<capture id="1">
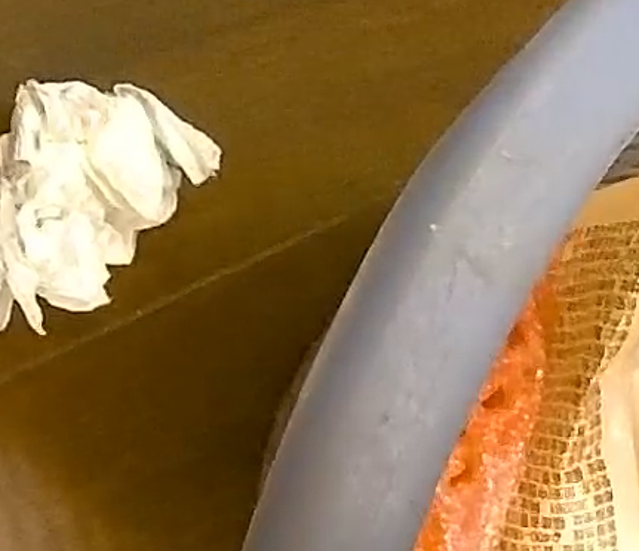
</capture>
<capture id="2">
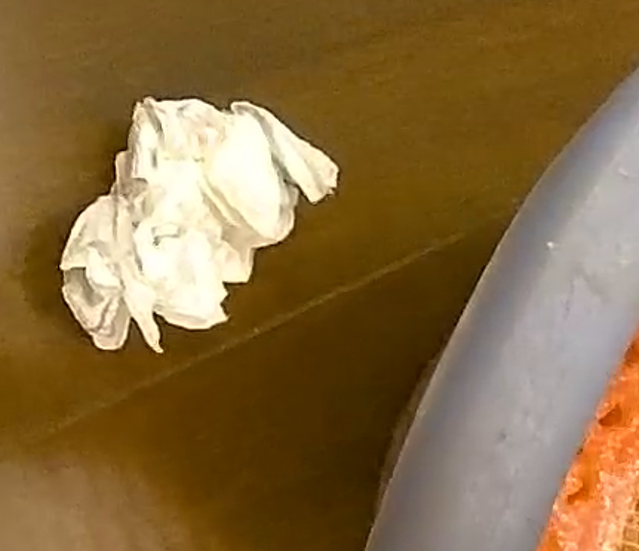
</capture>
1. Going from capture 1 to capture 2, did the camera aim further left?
Yes.
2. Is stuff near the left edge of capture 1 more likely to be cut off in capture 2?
No.
